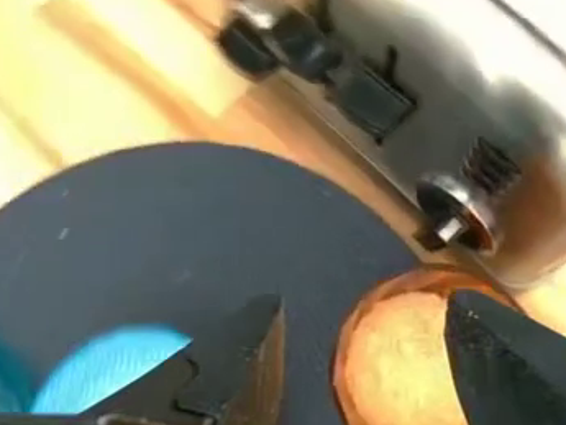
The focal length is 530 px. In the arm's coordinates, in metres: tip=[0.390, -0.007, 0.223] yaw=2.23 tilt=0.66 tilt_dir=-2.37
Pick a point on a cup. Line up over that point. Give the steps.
Cup: at (406, 373)
Where the gripper would land: (369, 342)
Error right in the picture ~ 0.017 m
Error up in the picture ~ -0.013 m
Picture right, in the arm's axes = (cos(yaw), sin(yaw)) = (cos(2.23), sin(2.23)) = (-0.612, 0.790)
Picture up, in the arm's axes = (-sin(yaw), cos(yaw)) = (-0.790, -0.612)
Move = error right * picture right + error up * picture up = 0.017 * (-0.612, 0.790) + (-0.013) * (-0.790, -0.612) = (0.000, 0.021) m
New position = tip + move = (0.390, -0.007) + (0.000, 0.021) = (0.390, 0.014) m
Length of the move = sqrt(0.000**2 + 0.021**2) = 0.021 m
Lined up already (within 0.02 m)? 0.021 >= 0.02, so no
